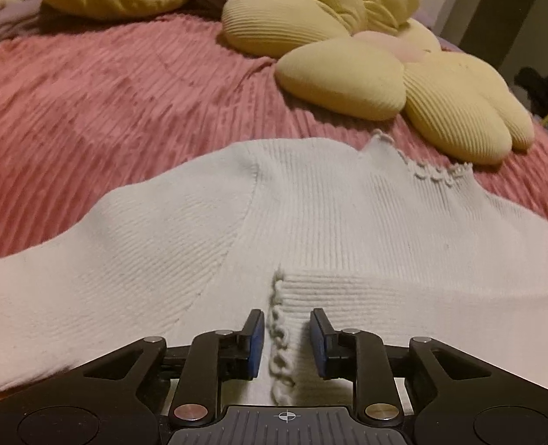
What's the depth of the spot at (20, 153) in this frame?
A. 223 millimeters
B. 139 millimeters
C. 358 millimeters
A.
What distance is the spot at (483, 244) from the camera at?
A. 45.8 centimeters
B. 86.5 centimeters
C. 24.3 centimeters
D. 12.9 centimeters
C.
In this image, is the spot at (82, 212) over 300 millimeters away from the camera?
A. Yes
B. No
B.
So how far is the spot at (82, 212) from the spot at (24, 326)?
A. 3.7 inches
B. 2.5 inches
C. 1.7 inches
A.
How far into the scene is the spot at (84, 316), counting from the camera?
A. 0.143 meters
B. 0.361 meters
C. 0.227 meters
A.
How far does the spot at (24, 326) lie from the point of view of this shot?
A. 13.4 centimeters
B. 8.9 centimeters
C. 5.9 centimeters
A.
